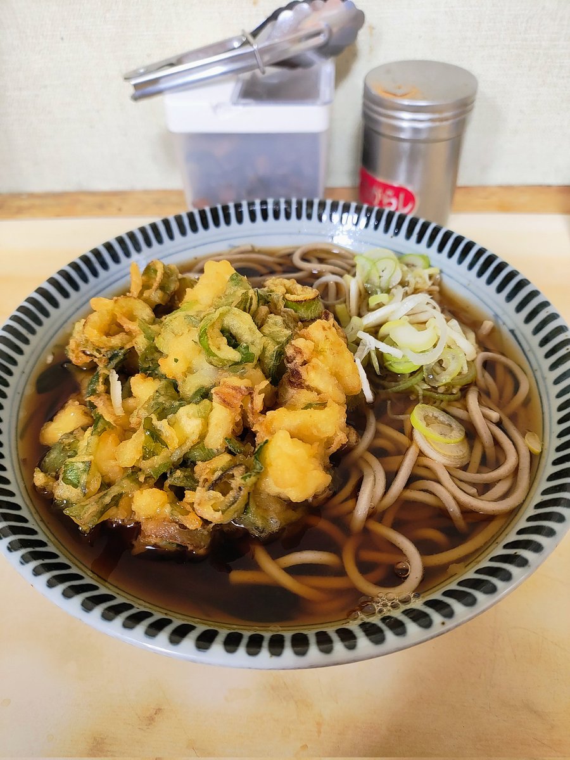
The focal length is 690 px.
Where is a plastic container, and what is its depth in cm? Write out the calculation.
Position in the image: (254, 136)
Edges: (178, 157), (328, 113)
Apparent span = √((328 − 178)² + (157 − 113)²) = 156 px
True span ≈ 8.5 cm
Depth = focal length × true span / apparent span = 690 × 8.5 / 156 = 37.6 cm
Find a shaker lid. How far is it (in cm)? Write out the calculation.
Position in the image: (419, 97)
Edges: (365, 97), (474, 97)
Apparent span = 474 − 365 = 109 px
True span ≈ 5.8 cm
Depth = focal length × true span / apparent span = 690 × 5.8 / 109 = 36.7 cm
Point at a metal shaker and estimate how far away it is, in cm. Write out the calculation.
Position in the image: (414, 135)
Edges: (405, 213), (425, 61)
Apparent span = √((425 − 405)² + (213 − 61)²) = 153 px
True span ≈ 8.4 cm
Depth = focal length × true span / apparent span = 690 × 8.4 / 153 = 37.9 cm
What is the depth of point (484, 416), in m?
0.309
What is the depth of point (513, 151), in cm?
44.7
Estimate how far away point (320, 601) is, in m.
0.262
